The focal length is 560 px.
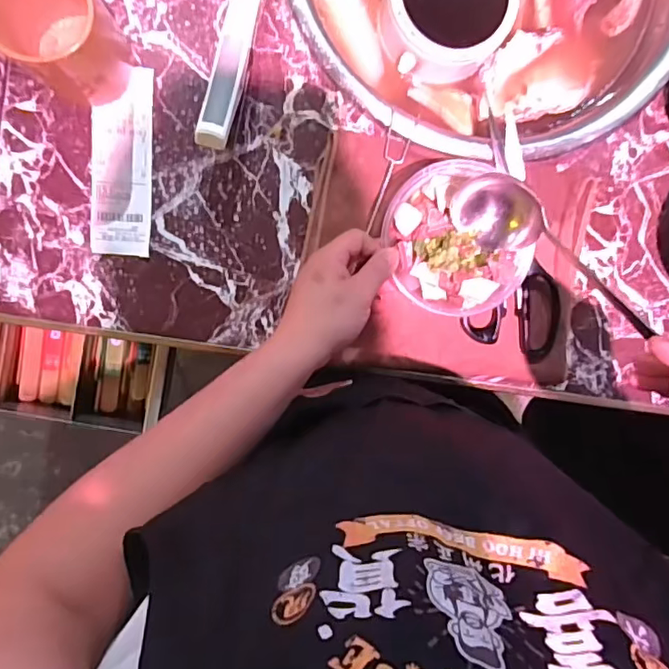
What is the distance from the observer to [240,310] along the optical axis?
0.559 m

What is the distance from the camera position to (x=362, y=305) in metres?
0.447

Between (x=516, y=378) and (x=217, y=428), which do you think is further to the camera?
(x=516, y=378)

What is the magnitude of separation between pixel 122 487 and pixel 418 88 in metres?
0.482

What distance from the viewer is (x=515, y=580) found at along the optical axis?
26.6cm

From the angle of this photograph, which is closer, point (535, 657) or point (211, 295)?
point (535, 657)

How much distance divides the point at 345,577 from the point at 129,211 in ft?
1.385

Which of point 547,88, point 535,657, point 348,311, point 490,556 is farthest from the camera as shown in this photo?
point 547,88

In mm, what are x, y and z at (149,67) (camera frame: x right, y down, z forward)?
(-176, -255, 526)

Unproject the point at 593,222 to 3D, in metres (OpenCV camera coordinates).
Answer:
(0.271, -0.118, 0.575)

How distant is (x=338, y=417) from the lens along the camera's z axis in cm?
42.1

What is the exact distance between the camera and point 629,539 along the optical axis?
0.314m

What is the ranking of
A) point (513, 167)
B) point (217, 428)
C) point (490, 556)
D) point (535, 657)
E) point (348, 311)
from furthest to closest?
point (513, 167), point (348, 311), point (217, 428), point (490, 556), point (535, 657)

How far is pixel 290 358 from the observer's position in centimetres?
43.2

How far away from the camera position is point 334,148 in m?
0.536

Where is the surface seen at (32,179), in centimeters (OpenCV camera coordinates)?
(-28.8, -14.8, 53.1)

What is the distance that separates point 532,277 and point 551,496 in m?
0.293

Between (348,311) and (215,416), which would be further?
(348,311)

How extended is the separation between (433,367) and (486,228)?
6.40 inches

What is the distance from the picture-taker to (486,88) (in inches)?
23.22

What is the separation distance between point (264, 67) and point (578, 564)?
1.614 ft

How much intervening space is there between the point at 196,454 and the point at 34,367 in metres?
0.381

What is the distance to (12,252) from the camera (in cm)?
53.8
